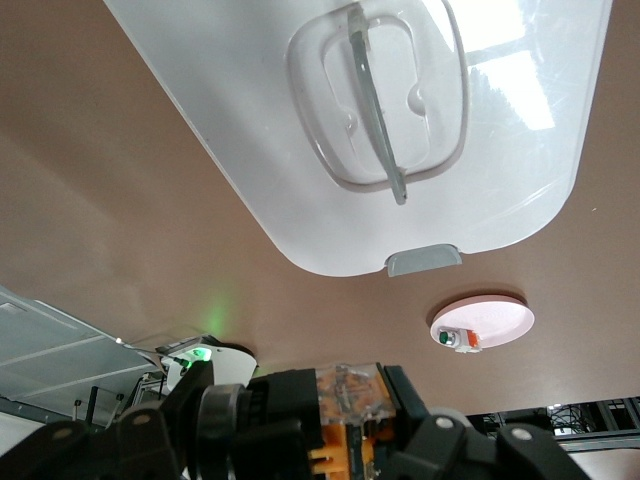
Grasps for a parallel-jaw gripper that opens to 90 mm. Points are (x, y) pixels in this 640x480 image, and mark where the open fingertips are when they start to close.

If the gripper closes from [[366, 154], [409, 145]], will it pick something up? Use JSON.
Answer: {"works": true}

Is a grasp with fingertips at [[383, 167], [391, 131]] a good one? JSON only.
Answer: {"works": false, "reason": "too_narrow"}

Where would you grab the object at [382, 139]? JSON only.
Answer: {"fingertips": [[356, 129], [405, 115]]}

